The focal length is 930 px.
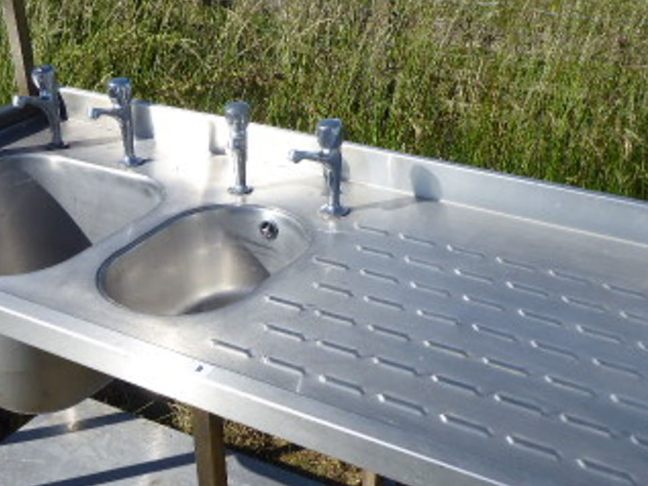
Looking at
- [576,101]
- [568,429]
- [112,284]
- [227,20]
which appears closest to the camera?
[568,429]

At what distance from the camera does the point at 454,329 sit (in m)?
1.48

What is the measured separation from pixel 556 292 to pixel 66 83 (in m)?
2.79

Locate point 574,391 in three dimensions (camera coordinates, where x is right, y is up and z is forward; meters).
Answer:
(0.36, -0.21, 1.34)

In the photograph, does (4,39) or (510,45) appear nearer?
(510,45)

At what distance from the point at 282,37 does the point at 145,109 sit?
1644 millimetres

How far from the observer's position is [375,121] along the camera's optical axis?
341 cm

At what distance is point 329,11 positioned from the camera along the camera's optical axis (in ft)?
12.4

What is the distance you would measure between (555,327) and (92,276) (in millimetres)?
782

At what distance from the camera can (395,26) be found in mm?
3648

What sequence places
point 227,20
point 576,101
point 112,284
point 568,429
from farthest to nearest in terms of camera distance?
point 227,20, point 576,101, point 112,284, point 568,429

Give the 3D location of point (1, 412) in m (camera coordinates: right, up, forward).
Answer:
(-1.01, -0.53, 2.86)

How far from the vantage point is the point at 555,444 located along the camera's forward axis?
1223 mm

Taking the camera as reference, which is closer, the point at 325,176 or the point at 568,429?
the point at 568,429

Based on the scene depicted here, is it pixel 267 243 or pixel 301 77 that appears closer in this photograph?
pixel 267 243

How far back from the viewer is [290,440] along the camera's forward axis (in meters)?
1.25

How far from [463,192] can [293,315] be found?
0.53 metres

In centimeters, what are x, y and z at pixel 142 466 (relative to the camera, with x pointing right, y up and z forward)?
(-48, -59, 239)

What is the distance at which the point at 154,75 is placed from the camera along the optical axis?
12.6 feet

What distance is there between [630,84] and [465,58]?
58cm

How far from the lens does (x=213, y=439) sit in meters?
1.43

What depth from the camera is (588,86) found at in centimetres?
328

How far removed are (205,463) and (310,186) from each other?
2.30ft
